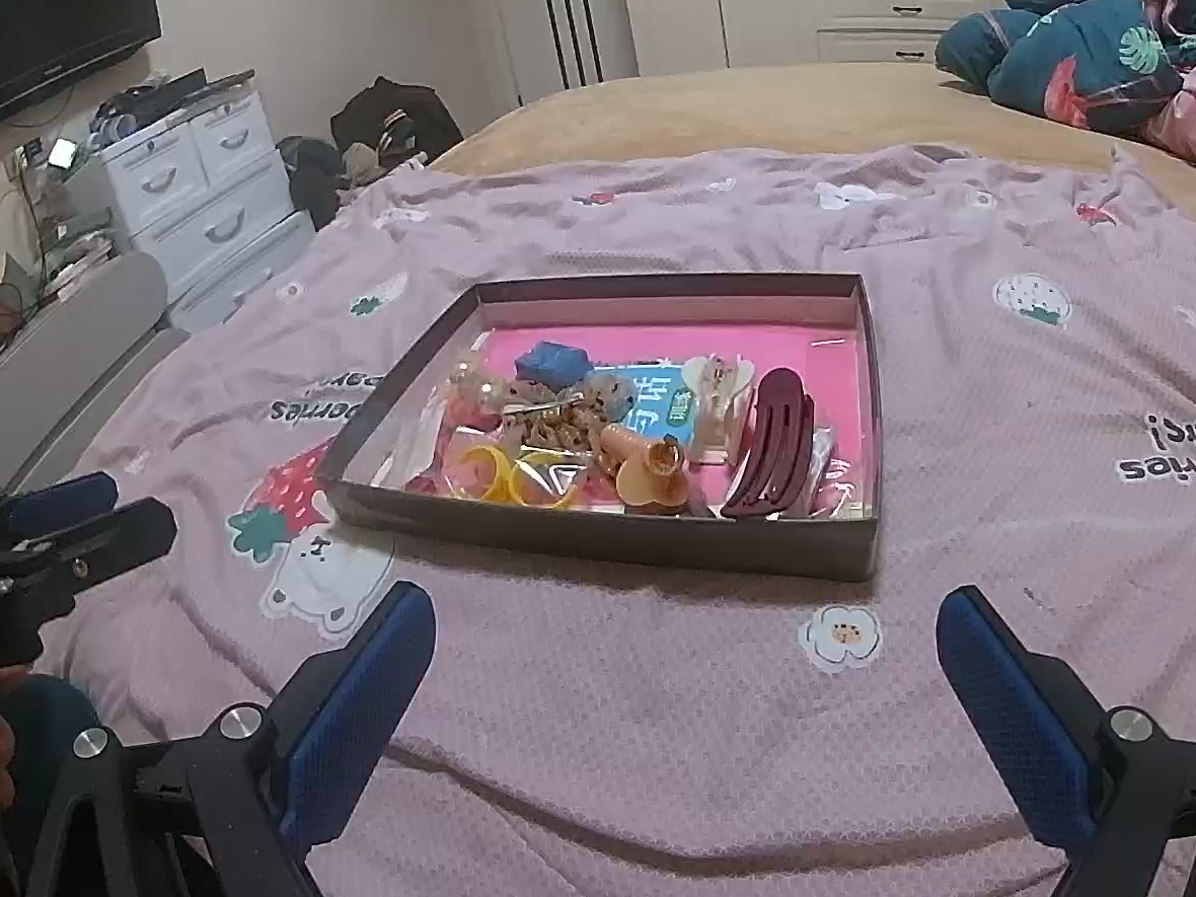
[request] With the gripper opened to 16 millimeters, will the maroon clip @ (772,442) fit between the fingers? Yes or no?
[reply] no
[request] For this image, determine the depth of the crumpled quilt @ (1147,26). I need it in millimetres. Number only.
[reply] 701
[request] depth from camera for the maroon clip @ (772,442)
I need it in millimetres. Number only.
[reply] 308
